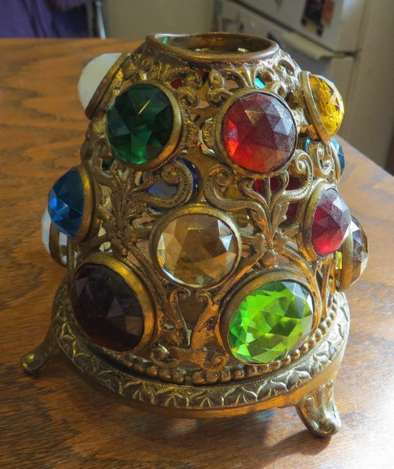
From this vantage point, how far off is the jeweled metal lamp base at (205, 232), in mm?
Roughly 245 millimetres.

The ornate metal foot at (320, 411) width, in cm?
Roughly 1.3 centimetres.

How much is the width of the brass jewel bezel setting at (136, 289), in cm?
Roughly 2.9 centimetres.

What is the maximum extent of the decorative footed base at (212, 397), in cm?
Roughly 10.0 centimetres.

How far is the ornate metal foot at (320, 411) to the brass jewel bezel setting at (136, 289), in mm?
Roughly 77 millimetres.

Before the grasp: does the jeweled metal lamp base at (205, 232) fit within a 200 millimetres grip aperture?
Yes.

